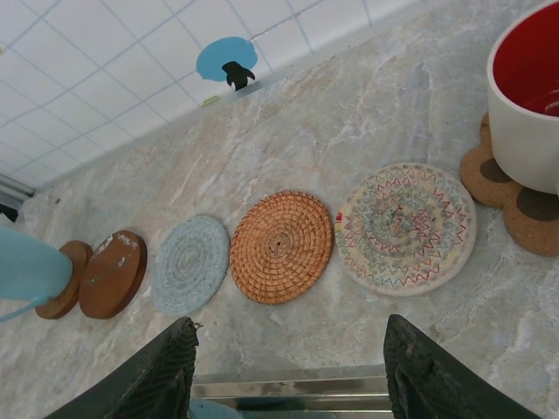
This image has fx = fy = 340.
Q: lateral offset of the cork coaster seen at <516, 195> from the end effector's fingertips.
15.2 centimeters right

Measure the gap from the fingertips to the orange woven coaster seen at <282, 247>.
21.2 centimeters

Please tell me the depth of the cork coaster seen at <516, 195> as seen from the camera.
22.5 centimeters

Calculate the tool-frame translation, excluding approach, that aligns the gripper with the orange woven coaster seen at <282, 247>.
0.5 centimeters left; 9.1 centimeters down

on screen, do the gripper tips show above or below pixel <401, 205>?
below

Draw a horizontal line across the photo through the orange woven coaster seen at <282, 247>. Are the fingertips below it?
yes

